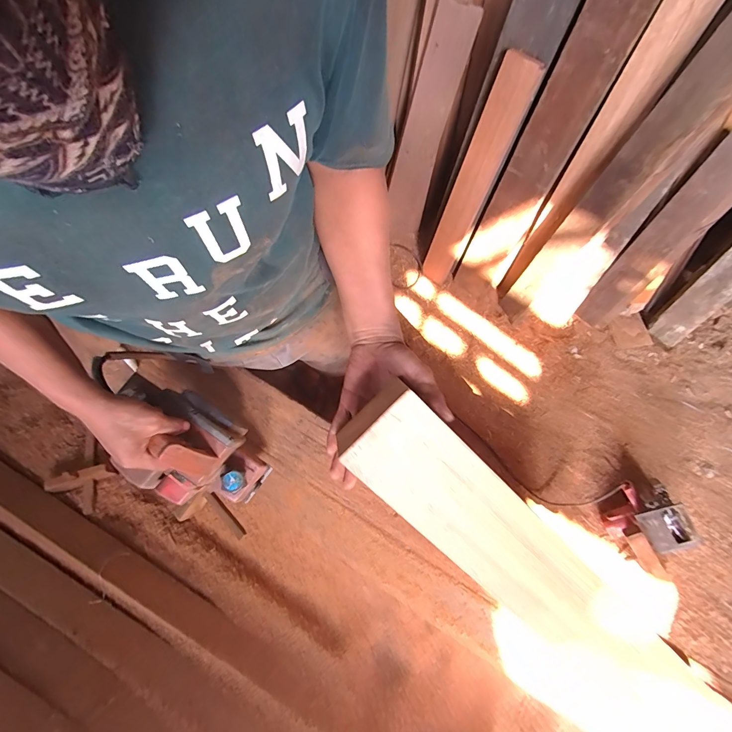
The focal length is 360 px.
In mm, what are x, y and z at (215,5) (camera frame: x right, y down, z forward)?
(-70, -168, 169)

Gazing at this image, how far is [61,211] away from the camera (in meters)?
0.206

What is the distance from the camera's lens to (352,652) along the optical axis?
31.99 inches

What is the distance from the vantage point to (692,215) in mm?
1046

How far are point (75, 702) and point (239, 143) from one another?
0.938 meters

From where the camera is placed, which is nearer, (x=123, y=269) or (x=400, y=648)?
(x=123, y=269)

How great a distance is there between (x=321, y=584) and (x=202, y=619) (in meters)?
0.260

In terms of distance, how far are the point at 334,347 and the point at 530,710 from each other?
1.095 metres

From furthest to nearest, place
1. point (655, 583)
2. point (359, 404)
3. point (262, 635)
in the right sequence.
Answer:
point (655, 583), point (262, 635), point (359, 404)

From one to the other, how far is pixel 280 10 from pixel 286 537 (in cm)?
90.8

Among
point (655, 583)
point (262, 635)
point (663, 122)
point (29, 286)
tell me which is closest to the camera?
point (29, 286)

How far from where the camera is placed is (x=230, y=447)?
58.9 cm

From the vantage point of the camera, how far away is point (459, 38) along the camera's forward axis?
1.056m

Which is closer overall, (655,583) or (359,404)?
(359,404)

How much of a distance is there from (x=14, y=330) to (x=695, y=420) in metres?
1.951

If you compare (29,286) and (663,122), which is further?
(663,122)

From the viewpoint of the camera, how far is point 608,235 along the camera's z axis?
1143mm

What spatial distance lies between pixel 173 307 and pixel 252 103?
0.196m

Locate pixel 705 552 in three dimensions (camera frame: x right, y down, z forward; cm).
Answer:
(120.2, 66.1, 127.8)

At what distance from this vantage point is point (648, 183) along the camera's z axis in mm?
936

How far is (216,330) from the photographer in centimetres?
42.9

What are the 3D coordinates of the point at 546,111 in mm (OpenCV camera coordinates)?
(504, -711, 1010)

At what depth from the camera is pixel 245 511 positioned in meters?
0.873
